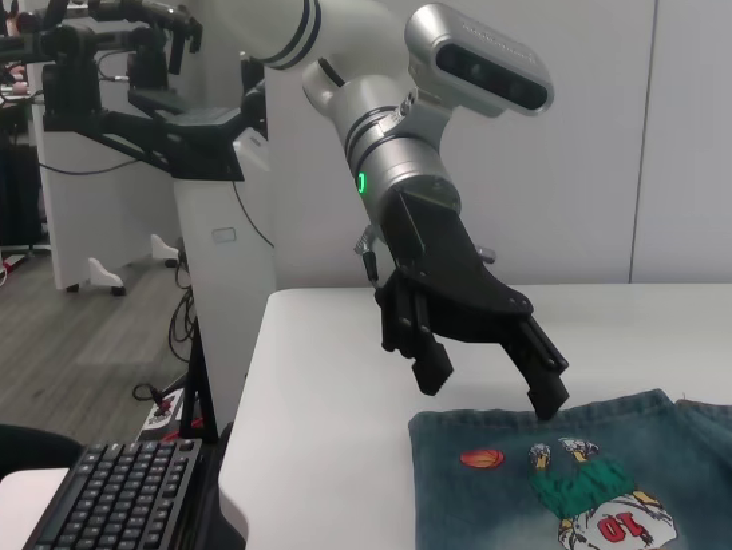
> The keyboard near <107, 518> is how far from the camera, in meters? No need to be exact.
Depth: 0.83 m.
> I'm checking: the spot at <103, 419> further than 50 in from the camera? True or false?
True
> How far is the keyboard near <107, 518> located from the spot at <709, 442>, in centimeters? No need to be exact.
58 cm
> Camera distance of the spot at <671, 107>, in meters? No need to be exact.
About 0.83 m from the camera.
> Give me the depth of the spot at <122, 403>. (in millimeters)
The camera is 2213 mm from the spot at <122, 403>.
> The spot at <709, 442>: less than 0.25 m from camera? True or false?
False
